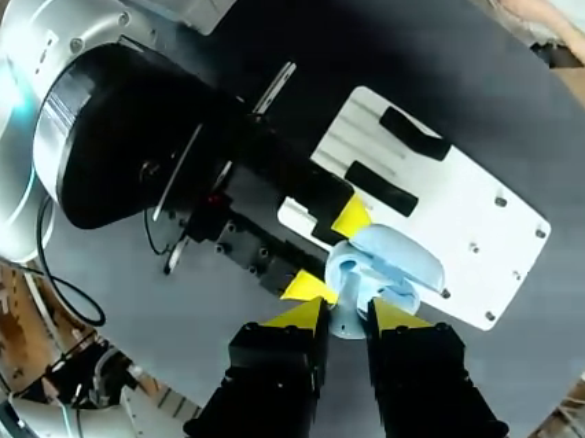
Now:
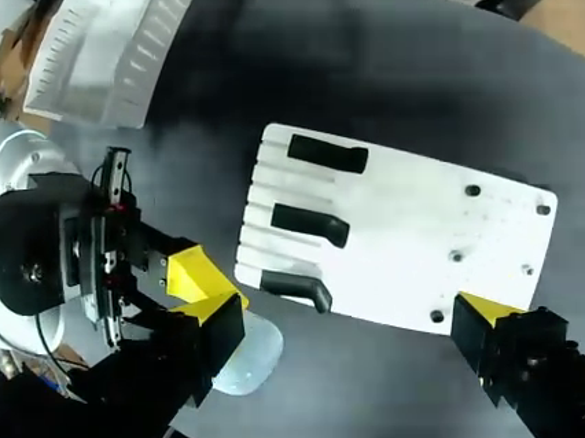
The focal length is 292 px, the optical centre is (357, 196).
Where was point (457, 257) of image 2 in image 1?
[476, 250]
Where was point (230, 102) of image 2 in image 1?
[323, 49]
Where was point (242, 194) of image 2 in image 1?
[309, 138]
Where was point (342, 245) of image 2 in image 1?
[407, 213]
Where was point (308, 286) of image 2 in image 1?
hidden
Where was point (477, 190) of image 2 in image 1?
[504, 203]
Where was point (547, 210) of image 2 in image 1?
[542, 235]
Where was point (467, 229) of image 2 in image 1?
[488, 231]
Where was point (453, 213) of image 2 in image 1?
[483, 215]
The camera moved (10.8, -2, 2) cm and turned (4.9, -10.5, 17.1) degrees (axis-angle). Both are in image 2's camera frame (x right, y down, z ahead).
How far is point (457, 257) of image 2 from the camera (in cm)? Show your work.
Same point in image 1: (476, 250)
Lens distortion: too large to triangulate
Depth ≈ 24.9 cm
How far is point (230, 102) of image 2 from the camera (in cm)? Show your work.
Same point in image 1: (323, 49)
Lens distortion: too large to triangulate
Depth ≈ 27.2 cm
